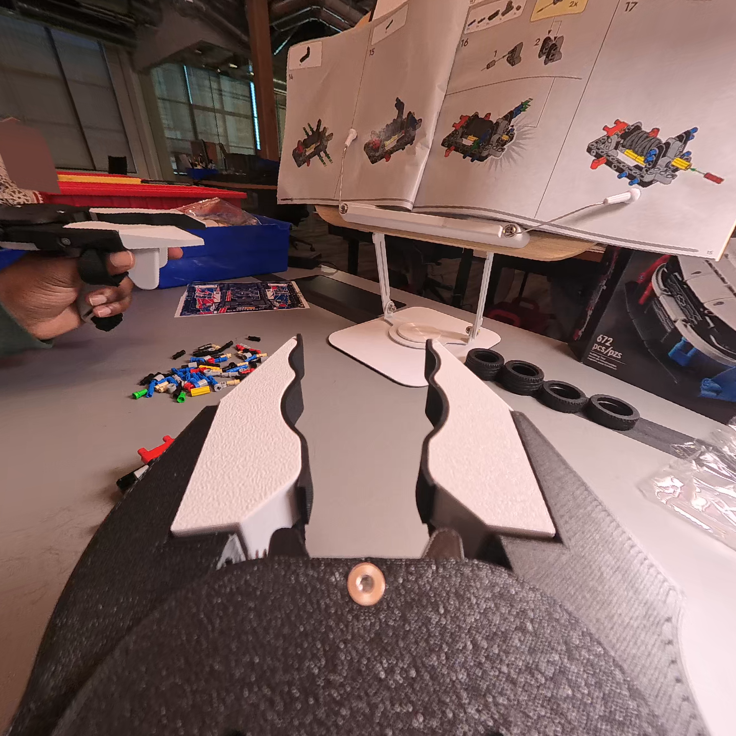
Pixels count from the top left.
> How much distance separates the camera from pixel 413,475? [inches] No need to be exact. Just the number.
9
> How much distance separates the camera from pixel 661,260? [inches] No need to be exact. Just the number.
13
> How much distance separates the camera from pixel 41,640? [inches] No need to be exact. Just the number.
5
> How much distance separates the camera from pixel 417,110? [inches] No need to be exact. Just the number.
12
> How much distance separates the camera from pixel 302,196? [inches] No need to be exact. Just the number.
17
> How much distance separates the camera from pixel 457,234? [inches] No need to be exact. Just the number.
12
